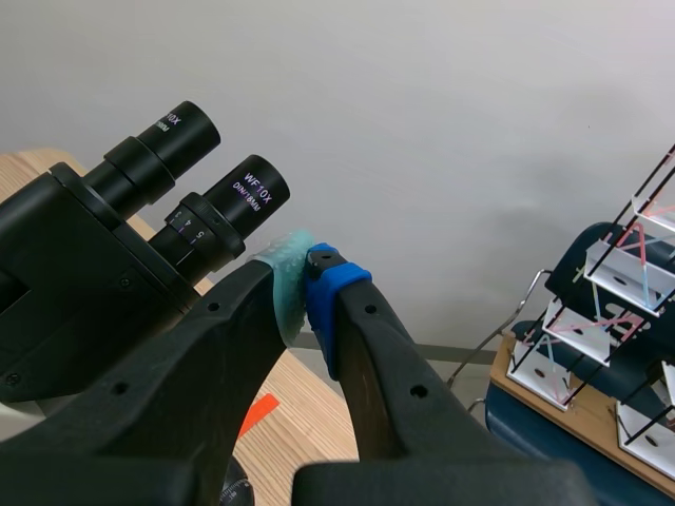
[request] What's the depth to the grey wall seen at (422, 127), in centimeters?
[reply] 106.4 centimeters
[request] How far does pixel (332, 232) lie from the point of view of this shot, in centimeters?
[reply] 127.7 centimeters
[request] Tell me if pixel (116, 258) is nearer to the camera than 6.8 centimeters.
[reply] no
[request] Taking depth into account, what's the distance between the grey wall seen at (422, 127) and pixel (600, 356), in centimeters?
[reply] 68.8 centimeters
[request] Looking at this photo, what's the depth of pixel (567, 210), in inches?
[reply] 47.3 inches
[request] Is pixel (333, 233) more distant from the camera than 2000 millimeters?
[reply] no
